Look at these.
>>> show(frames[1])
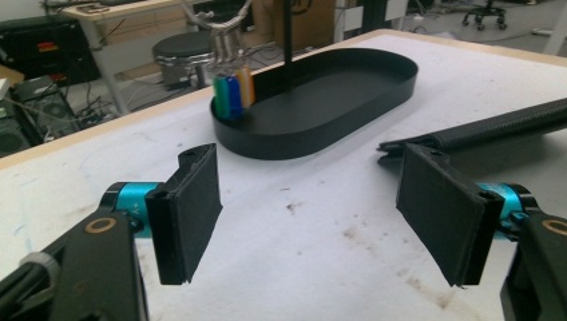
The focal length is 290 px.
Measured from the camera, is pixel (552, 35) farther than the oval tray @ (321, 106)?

Yes.

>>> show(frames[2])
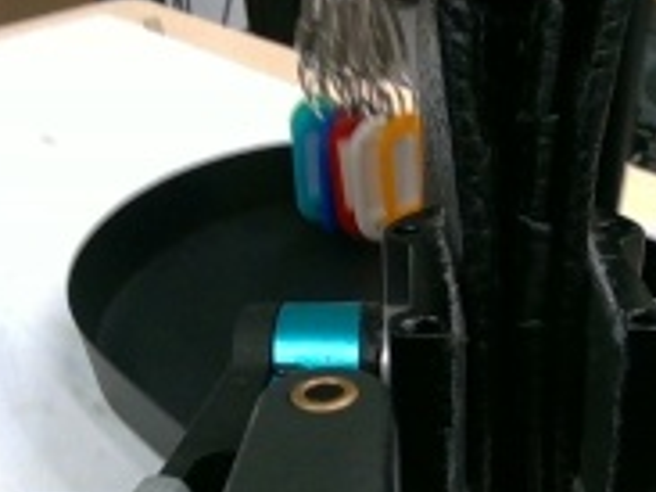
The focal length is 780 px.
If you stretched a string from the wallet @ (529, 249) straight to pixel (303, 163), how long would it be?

~22.1cm.

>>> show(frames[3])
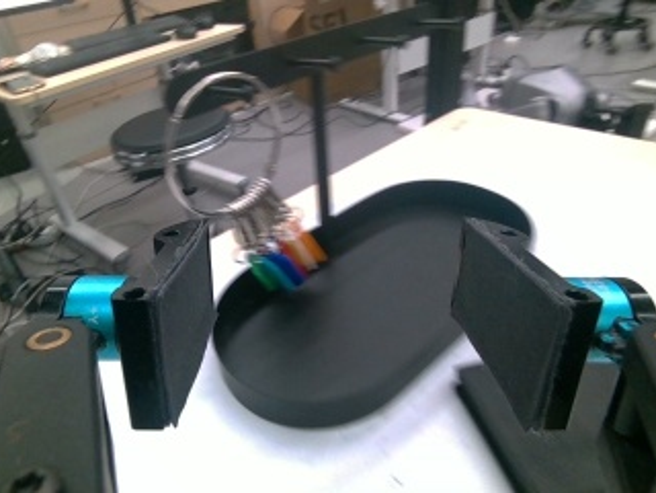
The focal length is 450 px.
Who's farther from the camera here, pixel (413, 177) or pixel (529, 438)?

Pixel (413, 177).

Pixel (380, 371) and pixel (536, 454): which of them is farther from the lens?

Pixel (380, 371).

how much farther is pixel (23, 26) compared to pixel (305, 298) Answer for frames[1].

~177.0cm.

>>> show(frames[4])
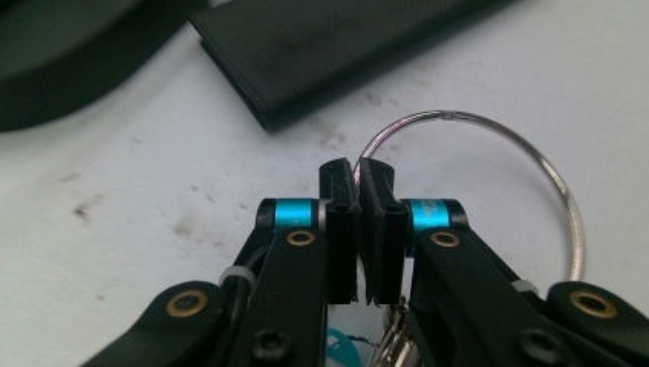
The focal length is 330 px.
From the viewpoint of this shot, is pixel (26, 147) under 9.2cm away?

No.

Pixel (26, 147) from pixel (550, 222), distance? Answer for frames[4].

~24.8cm.

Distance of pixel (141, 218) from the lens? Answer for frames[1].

~7.9cm.

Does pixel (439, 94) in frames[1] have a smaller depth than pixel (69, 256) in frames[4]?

No.

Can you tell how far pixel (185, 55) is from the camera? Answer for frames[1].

~102.2cm.

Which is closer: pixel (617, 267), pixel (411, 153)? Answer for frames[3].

Pixel (617, 267).

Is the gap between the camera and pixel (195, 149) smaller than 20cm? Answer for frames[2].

No.

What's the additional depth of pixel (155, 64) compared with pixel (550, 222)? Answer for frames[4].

~6.5cm.

